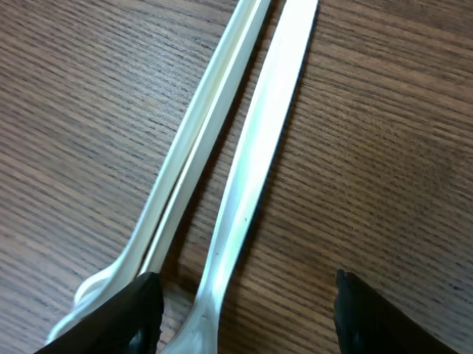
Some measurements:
**Looking at this frame, how far are the fingertips from the white spoon at (293, 43)?**
74 millimeters from the fingertips.

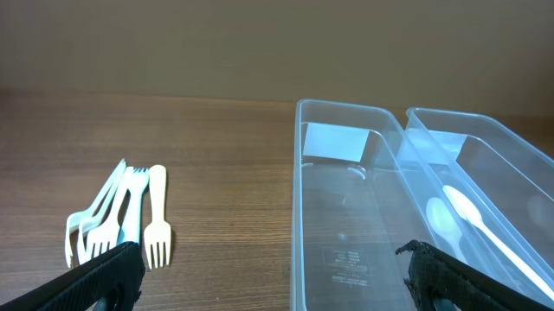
**Looking at this frame, how far are the fingertips from the white spoon at (445, 227)?**
262 millimeters from the fingertips.

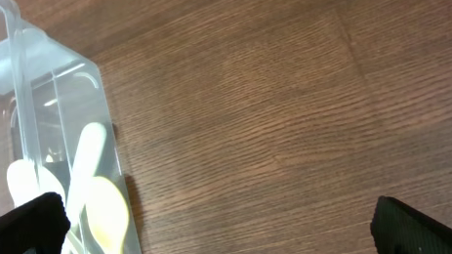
**Looking at this frame, how far are the fingertips from the pale yellow utensil at (107, 208)?**
184 millimeters from the fingertips.

